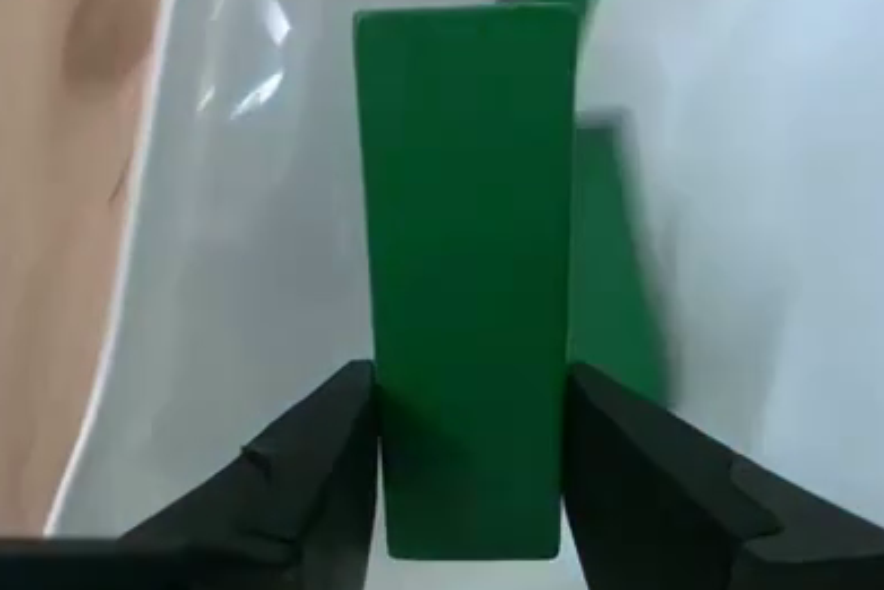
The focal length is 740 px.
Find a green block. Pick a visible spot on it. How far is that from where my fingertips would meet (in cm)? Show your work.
Where the fingertips would meet: pixel (478, 399), depth ≈ 11.0 cm
Green block: pixel (462, 243), depth ≈ 8.8 cm
Ahead = object depth − fingertip depth = 8.8 − 11.0 = -2.2 cm
Right of the fingertips ≈ -0.4 cm
Down from the fingertips ≈ -2.2 cm
Distance = √(ahead² + right² + down²) = √((-2.2)² + (-0.4)² + (-2.2)²) = 3.1 cm
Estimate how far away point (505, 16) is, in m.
0.08
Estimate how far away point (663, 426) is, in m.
0.08
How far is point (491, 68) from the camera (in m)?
0.08
